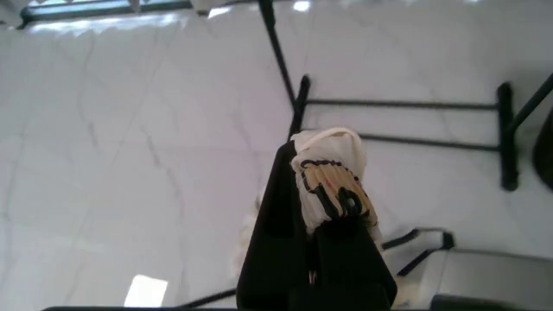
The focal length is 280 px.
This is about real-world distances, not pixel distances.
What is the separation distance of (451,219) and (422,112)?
1.314 ft

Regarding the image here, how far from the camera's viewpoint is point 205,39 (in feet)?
4.87

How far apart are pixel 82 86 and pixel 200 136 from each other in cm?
85.4

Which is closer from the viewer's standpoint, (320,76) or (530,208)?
(530,208)

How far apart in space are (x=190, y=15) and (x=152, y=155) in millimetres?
886

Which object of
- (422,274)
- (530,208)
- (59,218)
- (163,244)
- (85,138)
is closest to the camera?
(422,274)

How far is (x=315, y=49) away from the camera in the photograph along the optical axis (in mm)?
1300

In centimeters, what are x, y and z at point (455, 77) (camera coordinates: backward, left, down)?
(-107.9, -70.2, -31.4)

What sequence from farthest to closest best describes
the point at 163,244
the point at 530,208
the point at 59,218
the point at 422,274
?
the point at 59,218 > the point at 163,244 > the point at 530,208 > the point at 422,274

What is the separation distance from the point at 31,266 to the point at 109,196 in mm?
382

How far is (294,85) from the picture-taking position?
48.46 inches

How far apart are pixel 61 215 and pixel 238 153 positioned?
80.8cm

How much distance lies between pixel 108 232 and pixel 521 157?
1496mm

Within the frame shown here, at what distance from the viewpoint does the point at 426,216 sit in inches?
34.78

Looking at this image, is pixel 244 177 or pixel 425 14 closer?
pixel 244 177

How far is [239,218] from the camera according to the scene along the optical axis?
100.6 centimetres

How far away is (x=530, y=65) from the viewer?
1.04 m

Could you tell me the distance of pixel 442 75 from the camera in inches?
43.09

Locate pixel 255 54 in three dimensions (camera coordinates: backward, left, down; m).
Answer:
(-1.368, 0.098, -0.505)

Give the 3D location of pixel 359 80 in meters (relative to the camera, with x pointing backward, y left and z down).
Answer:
(-1.169, -0.354, -0.323)

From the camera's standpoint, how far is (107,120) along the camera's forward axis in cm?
137.8

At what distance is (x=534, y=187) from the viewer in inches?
33.61
